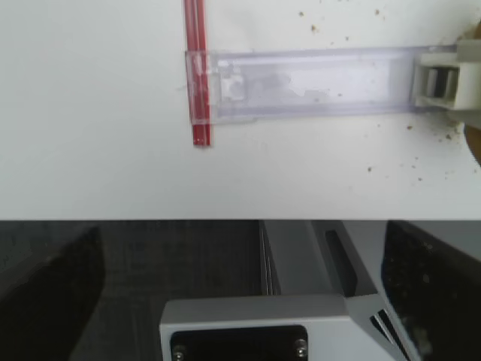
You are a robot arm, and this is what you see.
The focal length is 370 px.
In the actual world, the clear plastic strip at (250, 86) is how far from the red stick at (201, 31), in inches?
1.5 inches

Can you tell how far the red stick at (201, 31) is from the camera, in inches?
7.8 inches

